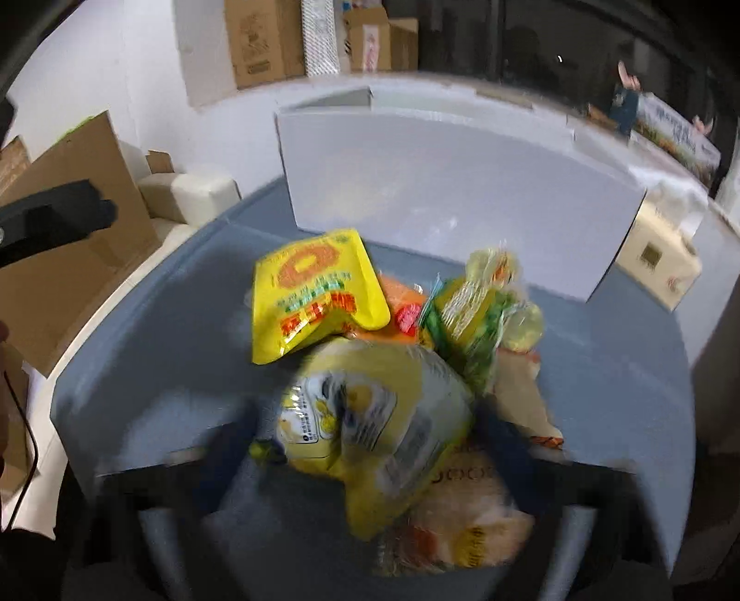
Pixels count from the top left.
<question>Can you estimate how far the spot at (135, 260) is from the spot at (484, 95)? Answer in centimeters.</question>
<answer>93 cm</answer>
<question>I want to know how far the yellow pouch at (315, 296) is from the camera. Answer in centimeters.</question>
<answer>16 cm</answer>
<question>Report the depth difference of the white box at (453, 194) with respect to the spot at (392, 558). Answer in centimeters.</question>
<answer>8 cm</answer>
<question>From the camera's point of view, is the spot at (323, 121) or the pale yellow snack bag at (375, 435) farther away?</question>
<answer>The spot at (323, 121)</answer>
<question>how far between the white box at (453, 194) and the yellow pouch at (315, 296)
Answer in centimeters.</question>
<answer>12 cm</answer>
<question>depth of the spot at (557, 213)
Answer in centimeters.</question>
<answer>15 cm</answer>
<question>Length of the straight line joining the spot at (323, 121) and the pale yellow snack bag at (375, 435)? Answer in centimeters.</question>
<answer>20 cm</answer>
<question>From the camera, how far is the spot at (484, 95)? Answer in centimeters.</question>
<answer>29 cm</answer>
